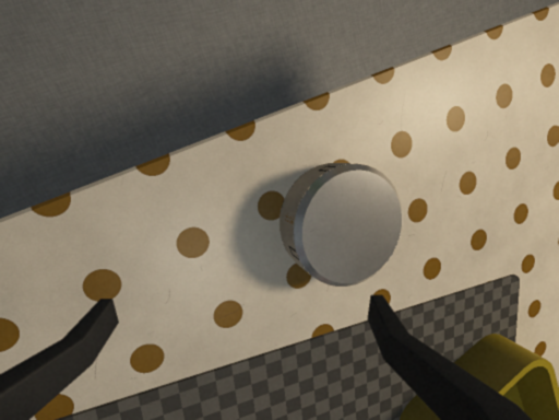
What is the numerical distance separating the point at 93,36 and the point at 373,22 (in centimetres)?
101.6

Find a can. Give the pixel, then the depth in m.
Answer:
(341, 222), 0.202 m

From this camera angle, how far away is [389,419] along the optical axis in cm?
29.4

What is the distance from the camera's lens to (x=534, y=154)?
0.306 m

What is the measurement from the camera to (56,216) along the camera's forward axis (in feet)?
0.584

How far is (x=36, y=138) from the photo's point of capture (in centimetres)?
93.3

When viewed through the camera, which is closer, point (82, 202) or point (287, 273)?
point (82, 202)

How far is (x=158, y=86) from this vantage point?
1.021 meters

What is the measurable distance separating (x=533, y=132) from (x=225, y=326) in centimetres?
33.5

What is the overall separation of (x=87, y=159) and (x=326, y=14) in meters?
0.995

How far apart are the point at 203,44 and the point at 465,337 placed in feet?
3.603

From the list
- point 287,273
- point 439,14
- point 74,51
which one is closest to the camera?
point 287,273

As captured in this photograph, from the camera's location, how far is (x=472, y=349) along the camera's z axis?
0.315 meters

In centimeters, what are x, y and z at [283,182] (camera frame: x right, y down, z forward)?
(0.3, -2.0, 22.1)

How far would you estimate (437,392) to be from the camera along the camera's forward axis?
7.2 cm

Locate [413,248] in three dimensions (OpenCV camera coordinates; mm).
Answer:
(118, 34, 273)

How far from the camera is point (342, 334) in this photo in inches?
10.18

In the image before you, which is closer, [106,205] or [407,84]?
[106,205]
